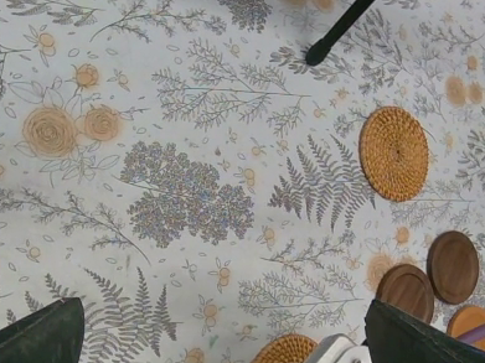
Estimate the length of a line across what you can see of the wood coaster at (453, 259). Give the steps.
Actual size: about 8.9 cm
Opposite edges: (452, 231), (452, 304)
Size in the image = 304 - 231 = 73 px
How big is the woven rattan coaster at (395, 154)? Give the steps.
Actual size: about 10.6 cm
Opposite edges: (393, 107), (393, 200)
Size in the image = 200 - 107 = 93 px
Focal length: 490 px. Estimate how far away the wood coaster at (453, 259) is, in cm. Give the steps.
Depth = focal length * actual size / size in the image = 490 * 8.9 / 73 = 59.7 cm
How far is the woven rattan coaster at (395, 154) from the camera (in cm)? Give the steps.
Depth = focal length * actual size / size in the image = 490 * 10.6 / 93 = 55.8 cm
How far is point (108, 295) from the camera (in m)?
0.392
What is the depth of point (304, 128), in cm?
49.1
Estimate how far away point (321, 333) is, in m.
0.496
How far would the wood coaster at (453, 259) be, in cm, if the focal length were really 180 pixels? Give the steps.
Depth = focal length * actual size / size in the image = 180 * 8.9 / 73 = 21.9 cm
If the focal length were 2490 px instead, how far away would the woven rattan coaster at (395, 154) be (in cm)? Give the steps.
Depth = focal length * actual size / size in the image = 2490 * 10.6 / 93 = 283.8 cm
